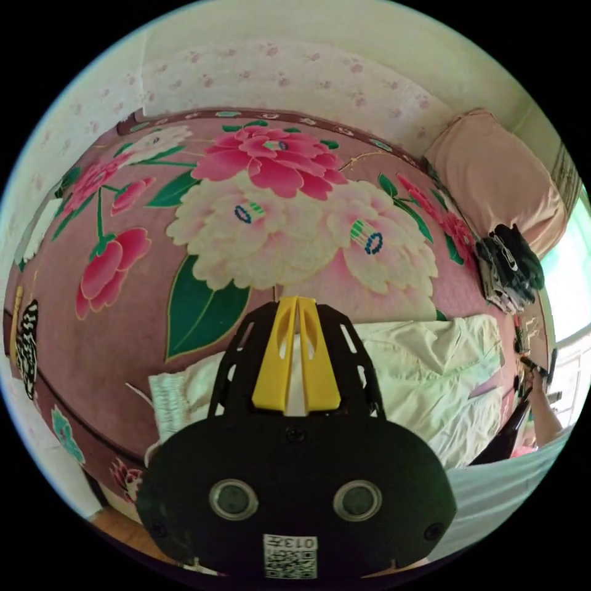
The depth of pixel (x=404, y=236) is 18 inches.
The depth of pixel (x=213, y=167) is 16 inches.
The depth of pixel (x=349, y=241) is 15 inches.
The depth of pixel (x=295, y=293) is 12 inches.
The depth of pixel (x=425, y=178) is 32 inches.
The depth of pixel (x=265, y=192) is 16 inches.
